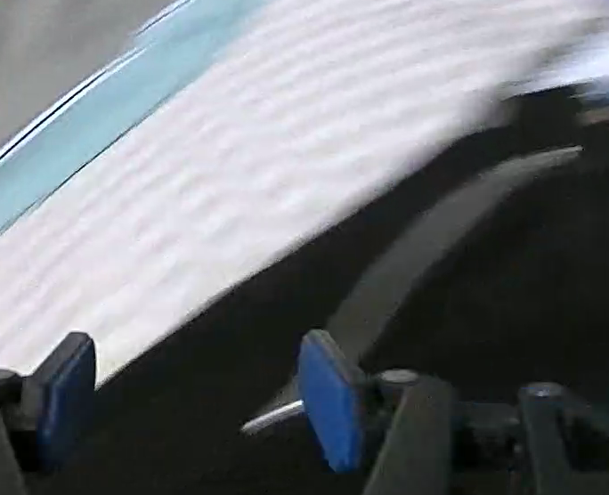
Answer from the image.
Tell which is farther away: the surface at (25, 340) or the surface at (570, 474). The surface at (25, 340).
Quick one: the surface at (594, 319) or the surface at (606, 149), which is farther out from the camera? Farther: the surface at (606, 149)
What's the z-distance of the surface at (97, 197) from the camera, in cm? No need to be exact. Close to 48 centimetres.
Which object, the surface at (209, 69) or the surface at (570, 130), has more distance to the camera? The surface at (209, 69) is farther.
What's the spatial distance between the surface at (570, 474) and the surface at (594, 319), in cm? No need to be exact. I'd say 20 centimetres.
